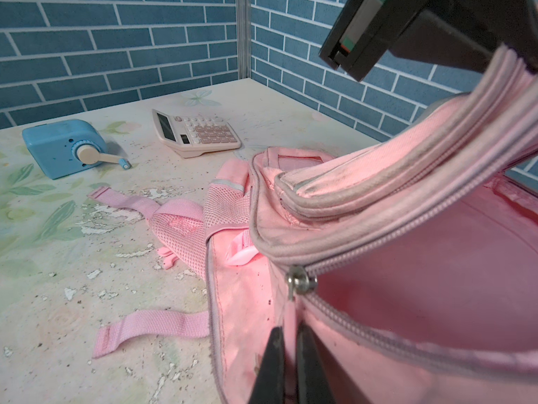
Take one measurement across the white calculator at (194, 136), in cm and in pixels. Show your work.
Actual size ≈ 14.7 cm
Opposite edges: (156, 132), (240, 142)
Apparent size = √((240 - 156)² + (142 - 132)²) = 85 px
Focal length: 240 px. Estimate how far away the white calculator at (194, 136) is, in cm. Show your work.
Distance from the camera = focal length × actual size / apparent size = 240 × 14.7 / 85 = 41.5 cm
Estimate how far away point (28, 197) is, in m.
0.33
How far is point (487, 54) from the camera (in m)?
0.11
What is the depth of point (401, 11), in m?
0.10
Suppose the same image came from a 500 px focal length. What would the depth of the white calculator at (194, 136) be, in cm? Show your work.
Distance from the camera = focal length × actual size / apparent size = 500 × 14.7 / 85 = 86.5 cm
